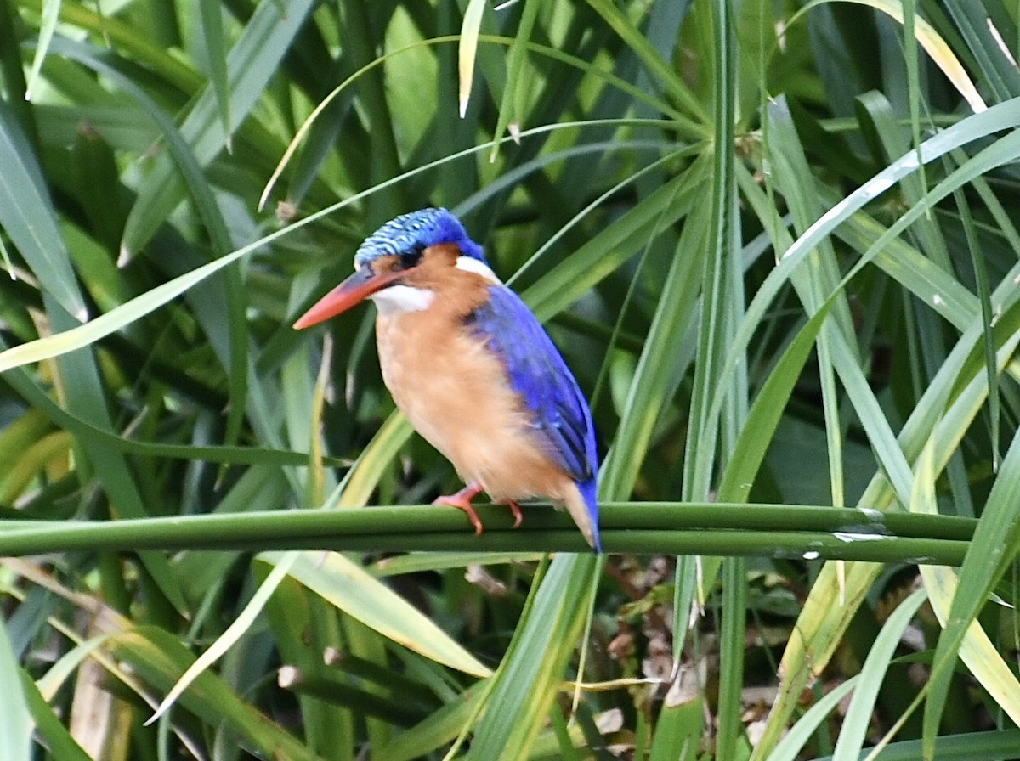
Input: How far away from the viewer does the spot at pixel (x=78, y=390) sit? Reply in plain English.
Output: The spot at pixel (x=78, y=390) has a depth from the camera of 21.9 inches.
Input: Less than 40 inches from the camera: is that where the spot at pixel (x=206, y=493) is? True or false?
Output: True
Input: How far is the malachite kingfisher @ (x=471, y=368) from where the picture was taken? Reply in plain English.
Output: The malachite kingfisher @ (x=471, y=368) sits 19.3 inches from the camera.
Input: Distance from the spot at pixel (x=78, y=390) to the malachite kingfisher @ (x=471, y=368)? Reply in plain English.
Output: From the malachite kingfisher @ (x=471, y=368) to the spot at pixel (x=78, y=390) it is 5.2 inches.
Input: How far does the camera sit from the spot at pixel (x=557, y=624)? Reply in plain English.
Output: Relative to the camera, the spot at pixel (x=557, y=624) sits at a depth of 18.6 inches.
Input: Please compute the straight-line distance between the spot at pixel (x=206, y=493) and the spot at pixel (x=557, y=624). Reply in plain English.
Output: The vector from the spot at pixel (x=206, y=493) to the spot at pixel (x=557, y=624) has a length of 7.8 inches.
Input: How far away from the viewer does the spot at pixel (x=700, y=135) sit? Reply in plain English.
Output: The distance between the lens and the spot at pixel (x=700, y=135) is 21.3 inches.
